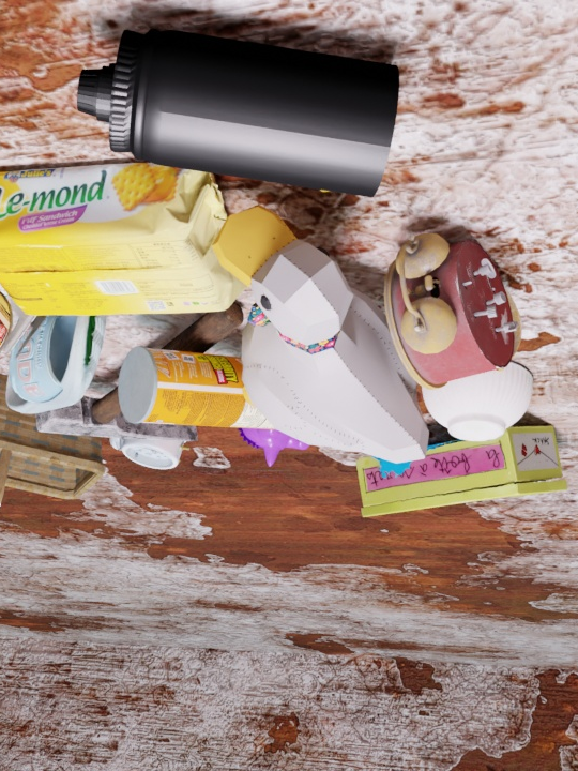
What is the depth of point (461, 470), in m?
1.14
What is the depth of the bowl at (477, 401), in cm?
105.4
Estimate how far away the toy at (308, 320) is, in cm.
84.4
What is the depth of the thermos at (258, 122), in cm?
64.5
